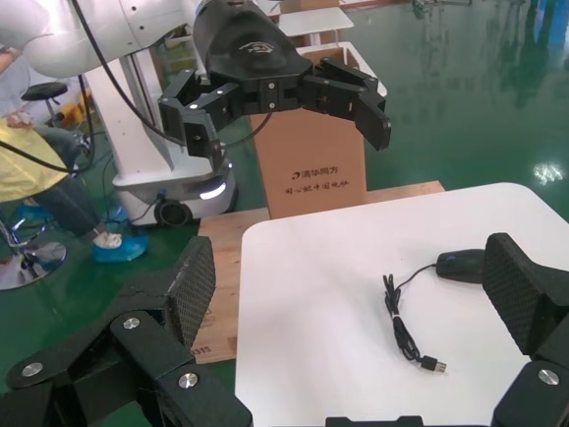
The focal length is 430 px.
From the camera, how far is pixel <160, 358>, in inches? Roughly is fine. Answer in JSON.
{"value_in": 3}
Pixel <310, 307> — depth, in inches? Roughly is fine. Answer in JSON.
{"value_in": 26}
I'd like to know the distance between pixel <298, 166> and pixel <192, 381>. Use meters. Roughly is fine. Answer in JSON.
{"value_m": 1.62}
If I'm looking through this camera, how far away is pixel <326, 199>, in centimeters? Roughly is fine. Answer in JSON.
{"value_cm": 178}
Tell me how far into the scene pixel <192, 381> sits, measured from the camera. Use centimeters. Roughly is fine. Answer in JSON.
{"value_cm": 8}
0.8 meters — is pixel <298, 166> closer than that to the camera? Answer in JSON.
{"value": false}
